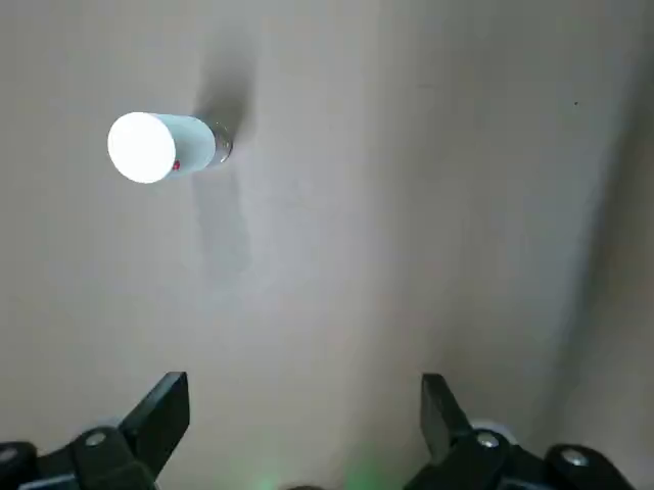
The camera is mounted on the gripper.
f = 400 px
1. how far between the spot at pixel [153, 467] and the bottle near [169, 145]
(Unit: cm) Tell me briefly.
Straight line: 27.8 centimetres.
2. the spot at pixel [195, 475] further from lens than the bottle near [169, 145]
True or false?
true
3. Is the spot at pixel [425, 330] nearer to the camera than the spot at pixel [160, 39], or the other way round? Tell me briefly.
Looks like the spot at pixel [160, 39].
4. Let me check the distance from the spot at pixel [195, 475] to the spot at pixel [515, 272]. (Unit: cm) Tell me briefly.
It comes to 60.9 centimetres.
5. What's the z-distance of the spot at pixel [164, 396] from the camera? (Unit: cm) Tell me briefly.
Roughly 12.2 centimetres from the viewpoint.
